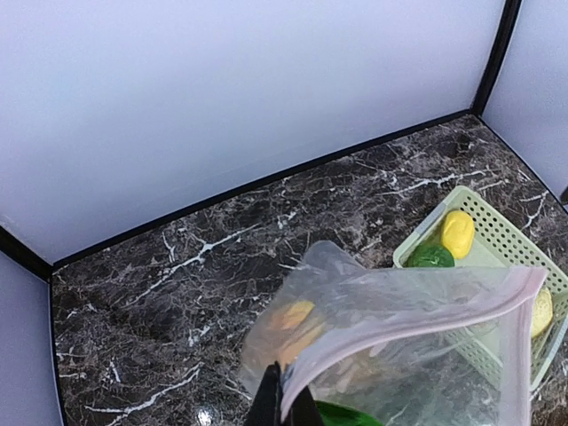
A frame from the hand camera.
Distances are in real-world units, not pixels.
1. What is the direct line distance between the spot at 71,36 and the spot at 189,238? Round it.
39 cm
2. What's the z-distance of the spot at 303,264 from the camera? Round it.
48 cm
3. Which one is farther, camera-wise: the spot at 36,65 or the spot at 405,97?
The spot at 405,97
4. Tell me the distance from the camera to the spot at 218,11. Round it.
34 cm
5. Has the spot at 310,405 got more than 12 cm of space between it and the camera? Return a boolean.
False
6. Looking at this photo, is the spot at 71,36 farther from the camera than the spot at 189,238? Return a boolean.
False
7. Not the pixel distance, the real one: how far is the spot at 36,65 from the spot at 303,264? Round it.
50 cm
